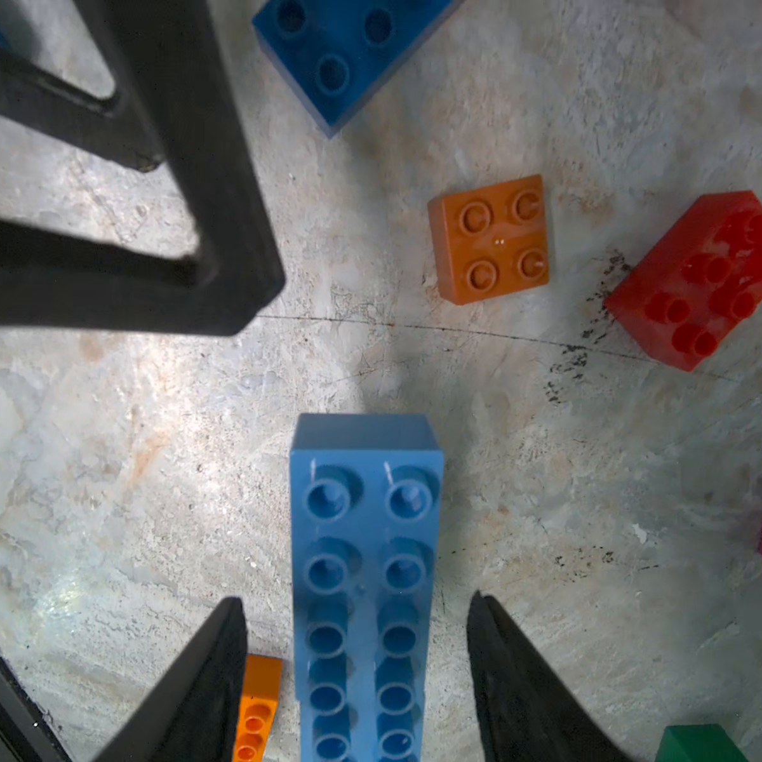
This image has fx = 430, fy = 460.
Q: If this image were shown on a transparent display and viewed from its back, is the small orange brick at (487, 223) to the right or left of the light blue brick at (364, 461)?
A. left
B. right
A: A.
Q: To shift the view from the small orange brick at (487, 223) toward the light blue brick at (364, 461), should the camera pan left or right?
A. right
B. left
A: B.
